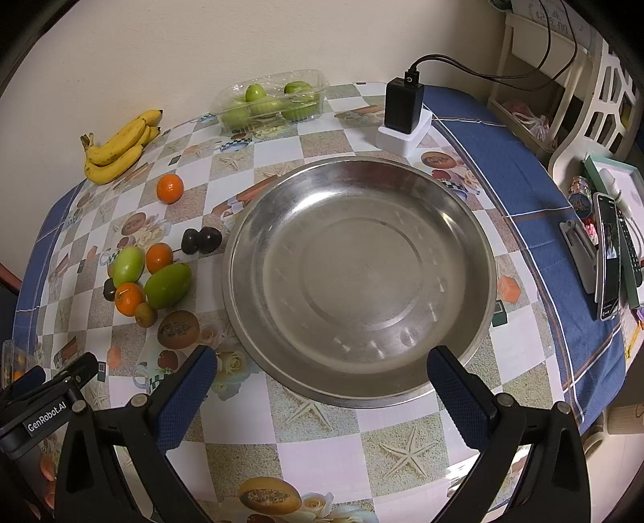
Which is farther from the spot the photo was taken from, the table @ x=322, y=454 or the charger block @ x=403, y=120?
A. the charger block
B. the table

A

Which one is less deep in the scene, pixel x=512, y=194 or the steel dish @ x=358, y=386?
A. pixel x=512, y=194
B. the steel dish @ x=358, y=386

B

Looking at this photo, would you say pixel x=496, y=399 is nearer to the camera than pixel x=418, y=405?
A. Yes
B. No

A

